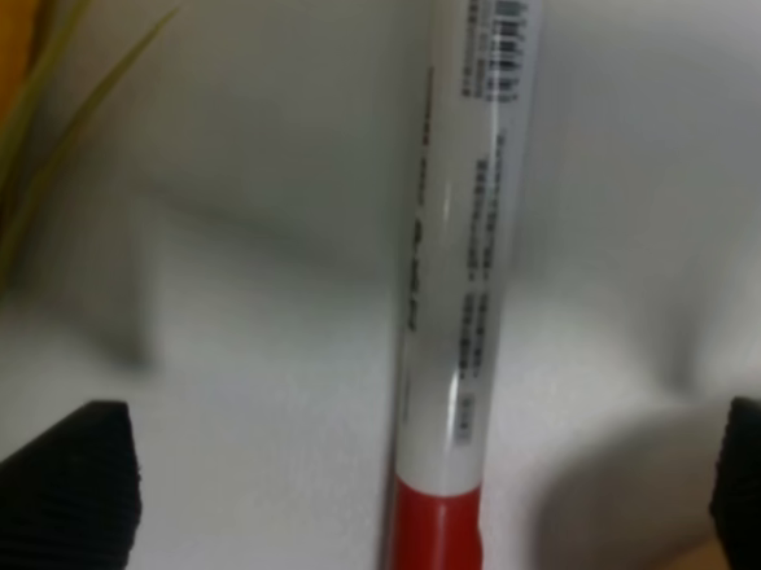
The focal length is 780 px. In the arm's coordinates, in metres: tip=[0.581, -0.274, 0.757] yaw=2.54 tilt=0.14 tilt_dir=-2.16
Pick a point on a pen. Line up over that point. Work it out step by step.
Pen: at (460, 273)
Spot straight below the gripper: (441, 431)
Error right in the image ~ 0.003 m
Error up in the image ~ 0.028 m
Image right, in the arm's axes = (cos(yaw), sin(yaw)) = (cos(2.54), sin(2.54)) = (-0.824, 0.566)
Image up, in the arm's axes = (-sin(yaw), cos(yaw)) = (-0.566, -0.824)
Move = error right * image right + error up * image up = 0.003 * (-0.824, 0.566) + 0.028 * (-0.566, -0.824) = (-0.018, -0.021) m
Target = tip + move = (0.581, -0.274) + (-0.018, -0.021) = (0.563, -0.295) m
Length of the move = sqrt((-0.018)**2 + (-0.021)**2) = 0.028 m
Lined up already (within 0.02 m)? 0.028 >= 0.02, so no
